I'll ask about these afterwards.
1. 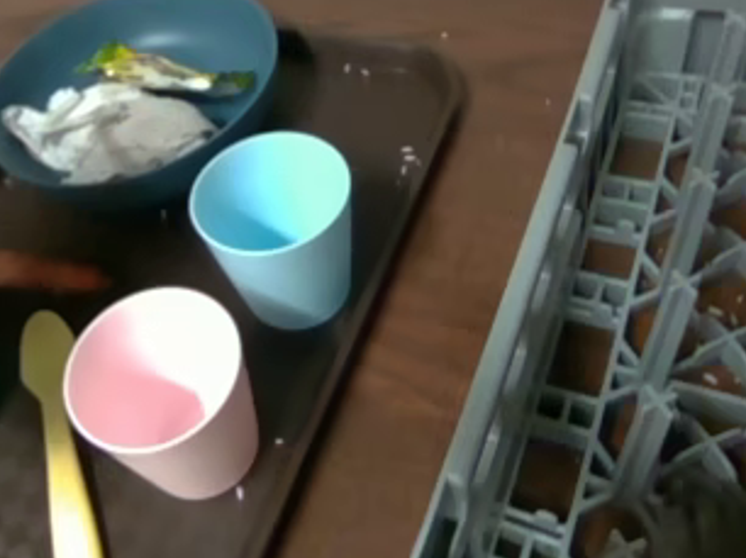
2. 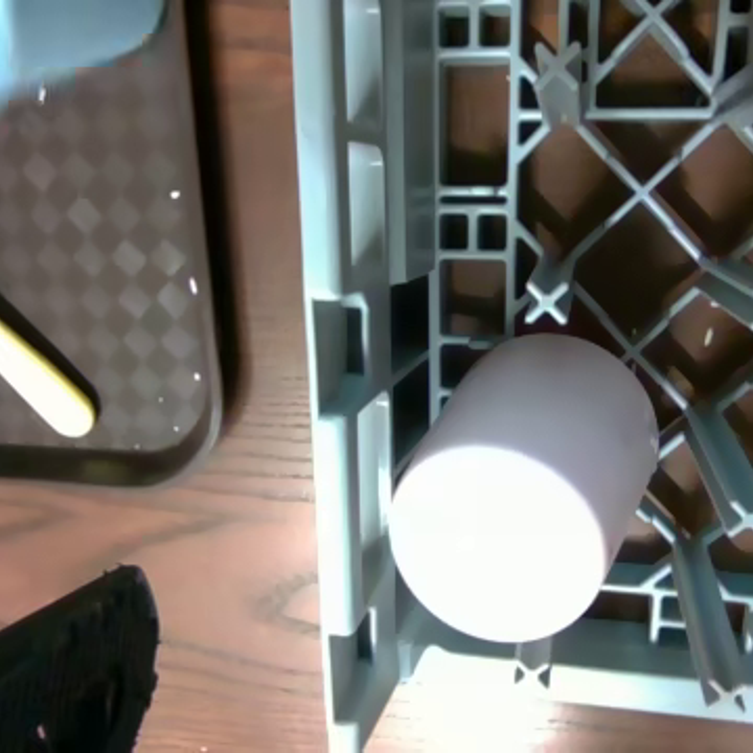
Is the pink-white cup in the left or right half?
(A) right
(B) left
A

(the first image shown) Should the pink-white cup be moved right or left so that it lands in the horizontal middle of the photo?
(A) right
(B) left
A

